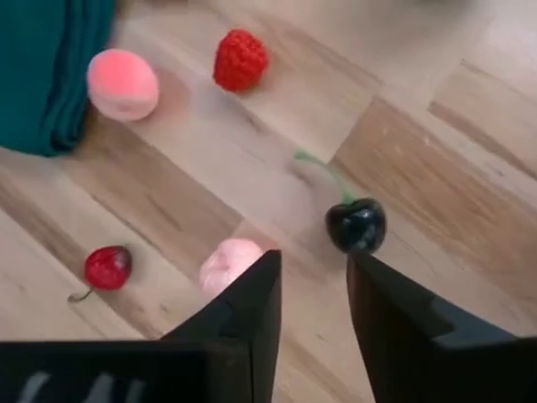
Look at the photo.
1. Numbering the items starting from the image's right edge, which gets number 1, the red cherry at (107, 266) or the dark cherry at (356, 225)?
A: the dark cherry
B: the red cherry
A
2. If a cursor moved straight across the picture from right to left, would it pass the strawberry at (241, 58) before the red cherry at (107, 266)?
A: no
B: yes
B
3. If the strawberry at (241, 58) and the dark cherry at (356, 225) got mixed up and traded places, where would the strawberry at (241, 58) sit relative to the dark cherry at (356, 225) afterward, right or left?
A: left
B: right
B
